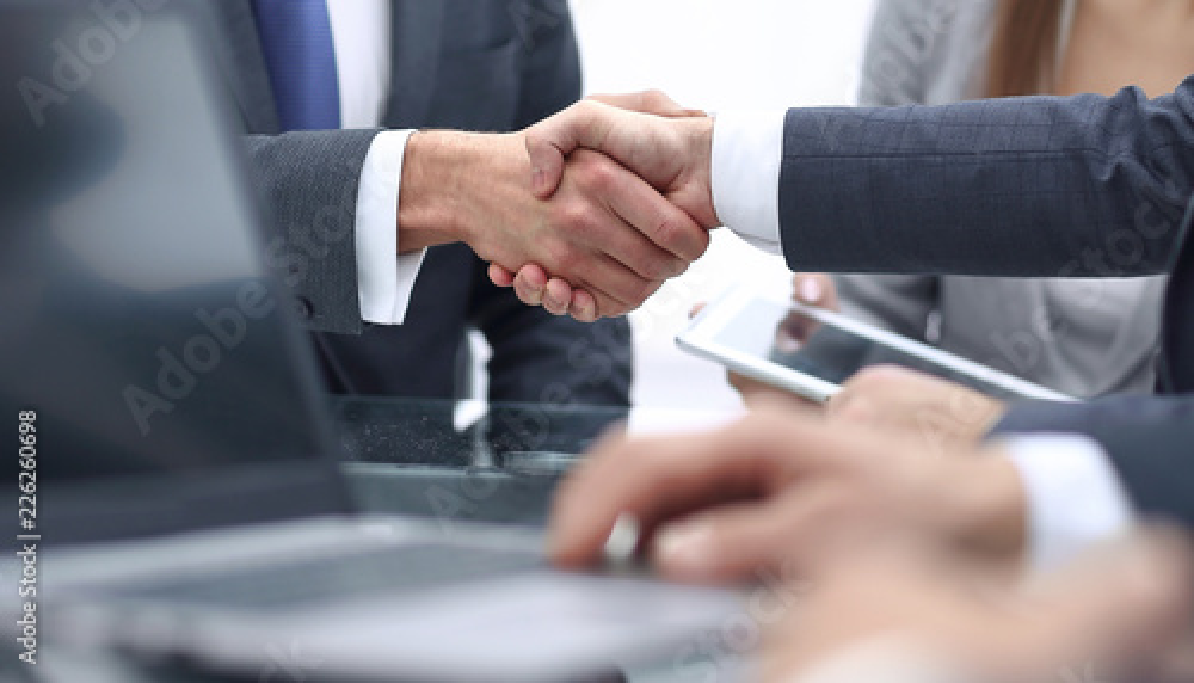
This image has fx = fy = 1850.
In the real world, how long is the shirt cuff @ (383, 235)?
103 mm
